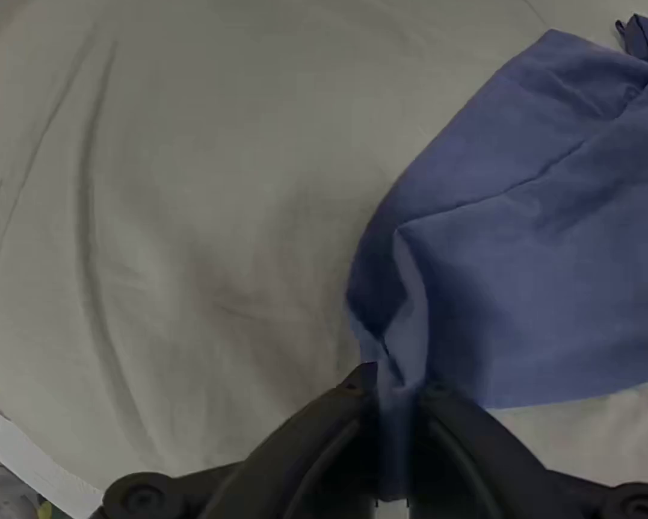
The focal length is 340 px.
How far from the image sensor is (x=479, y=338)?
12.5 centimetres

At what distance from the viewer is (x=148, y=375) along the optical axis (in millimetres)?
125

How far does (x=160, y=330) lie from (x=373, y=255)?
3.71 inches

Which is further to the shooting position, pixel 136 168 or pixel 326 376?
pixel 136 168

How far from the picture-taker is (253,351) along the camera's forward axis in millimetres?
129

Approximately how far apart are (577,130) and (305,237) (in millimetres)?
184

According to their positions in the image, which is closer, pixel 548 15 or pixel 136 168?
pixel 136 168

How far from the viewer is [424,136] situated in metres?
0.162

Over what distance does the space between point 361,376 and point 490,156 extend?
5.07 inches

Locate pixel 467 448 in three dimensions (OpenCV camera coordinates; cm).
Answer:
(2.9, 4.2, 6.3)

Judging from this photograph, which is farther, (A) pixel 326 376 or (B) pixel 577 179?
(B) pixel 577 179

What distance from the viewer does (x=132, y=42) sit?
0.193m

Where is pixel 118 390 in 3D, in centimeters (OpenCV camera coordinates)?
(-8.7, 5.5, 12.2)

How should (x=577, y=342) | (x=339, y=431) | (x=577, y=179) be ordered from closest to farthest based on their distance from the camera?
(x=339, y=431)
(x=577, y=342)
(x=577, y=179)

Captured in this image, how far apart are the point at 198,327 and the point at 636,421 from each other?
0.214 meters

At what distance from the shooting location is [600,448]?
11.0cm

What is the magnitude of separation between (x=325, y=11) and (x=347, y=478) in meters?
0.262

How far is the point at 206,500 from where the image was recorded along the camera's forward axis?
5.8 centimetres

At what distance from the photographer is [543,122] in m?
0.167

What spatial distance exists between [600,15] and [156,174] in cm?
50.9

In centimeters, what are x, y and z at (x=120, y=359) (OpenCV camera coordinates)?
(-8.7, 4.3, 12.7)

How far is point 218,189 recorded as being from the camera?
15.2 centimetres

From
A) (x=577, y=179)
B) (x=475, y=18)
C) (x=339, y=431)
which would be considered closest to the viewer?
(x=339, y=431)
